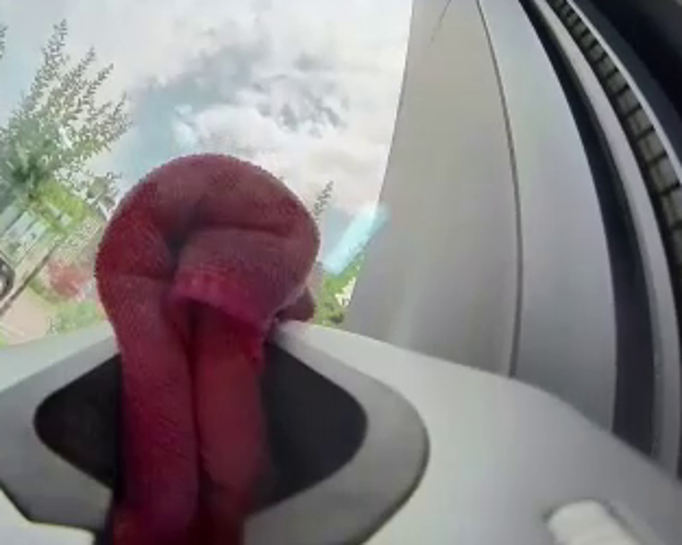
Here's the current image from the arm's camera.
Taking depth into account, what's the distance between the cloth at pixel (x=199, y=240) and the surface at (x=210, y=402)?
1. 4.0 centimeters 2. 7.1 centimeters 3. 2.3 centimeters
1
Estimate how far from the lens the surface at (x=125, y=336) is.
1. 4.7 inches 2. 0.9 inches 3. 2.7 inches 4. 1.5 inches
3
